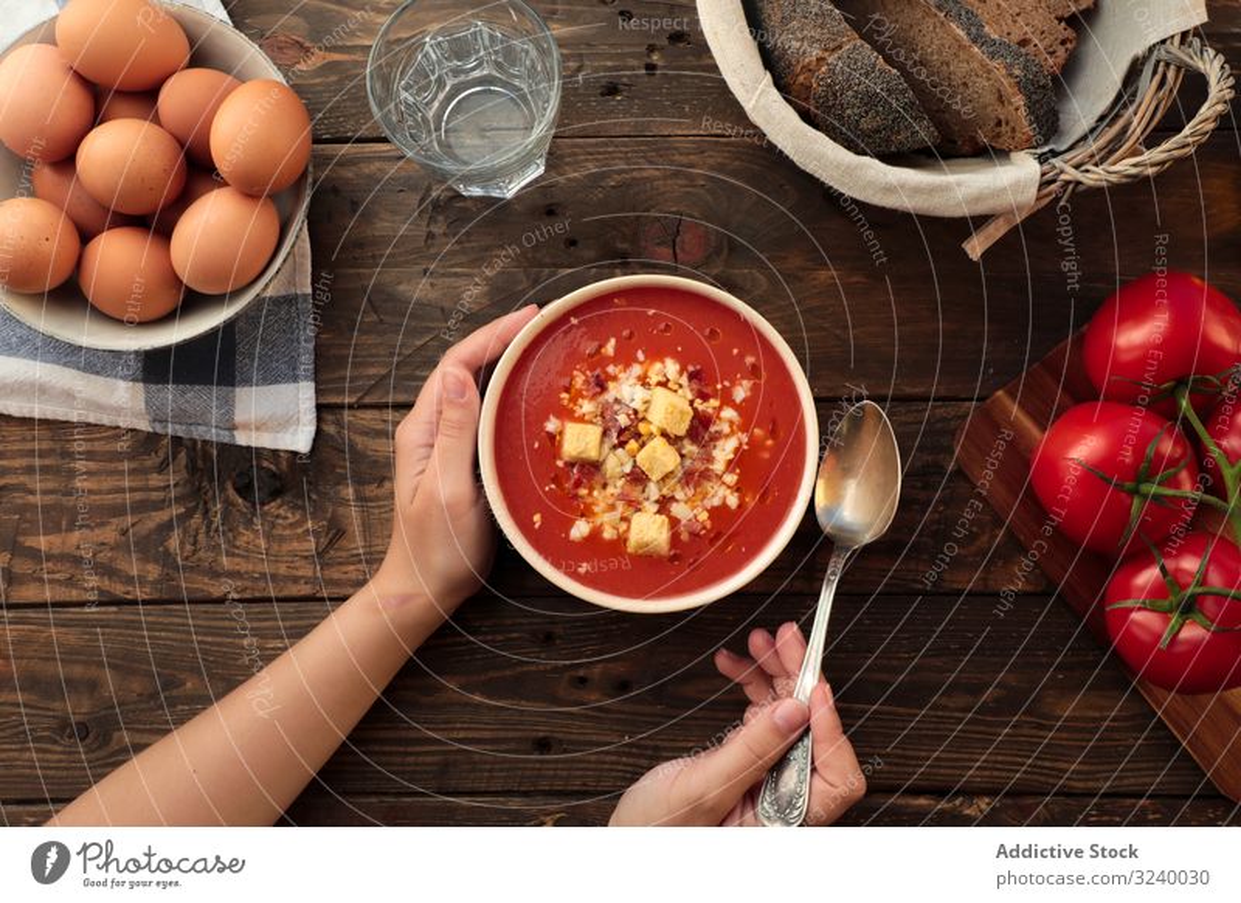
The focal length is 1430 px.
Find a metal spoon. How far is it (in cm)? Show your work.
Position in the image: (849, 529)
Edge pixels: (777, 824), (874, 405)
Apparent span = sqrt((874 - 777)^2 + (824 - 405)^2) = 430 px
Real span: about 20.8 cm
Distance from the camera = focal length * real span / apparent span = 1430 * 20.8 / 430 = 69.2 cm
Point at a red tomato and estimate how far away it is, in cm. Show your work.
Position in the image: (1120, 464)
Edge pixels: (1033, 461), (1192, 489)
Apparent span = sqrt((1192 - 1033)^2 + (489 - 461)^2) = 161 px
Real span: about 7.5 cm
Distance from the camera = focal length * real span / apparent span = 1430 * 7.5 / 161 = 66.6 cm
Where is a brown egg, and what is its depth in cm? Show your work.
Position in the image: (261, 137)
Edge pixels: (256, 194), (267, 79)
Apparent span = sqrt((267 - 256)^2 + (194 - 79)^2) = 116 px
Real span: about 5.1 cm
Distance from the camera = focal length * real span / apparent span = 1430 * 5.1 / 116 = 62.9 cm
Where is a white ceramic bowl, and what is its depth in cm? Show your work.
Position in the image: (565, 577)
Edge pixels: (506, 354), (785, 543)
Apparent span = sqrt((785 - 506)^2 + (543 - 354)^2) = 337 px
Real span: about 15.2 cm
Distance from the camera = focal length * real span / apparent span = 1430 * 15.2 / 337 = 64.5 cm
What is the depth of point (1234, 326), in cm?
67.4
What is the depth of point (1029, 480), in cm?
70.3
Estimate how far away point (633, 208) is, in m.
0.715
